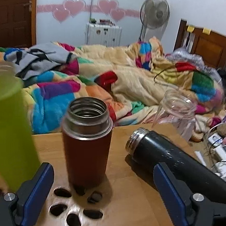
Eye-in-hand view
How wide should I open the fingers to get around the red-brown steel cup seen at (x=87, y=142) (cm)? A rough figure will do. 6 cm
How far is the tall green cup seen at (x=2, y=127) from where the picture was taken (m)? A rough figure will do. 0.13 m
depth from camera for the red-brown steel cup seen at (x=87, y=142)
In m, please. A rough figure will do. 0.17 m
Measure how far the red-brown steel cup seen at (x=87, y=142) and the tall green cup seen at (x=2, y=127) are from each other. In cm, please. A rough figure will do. 9 cm
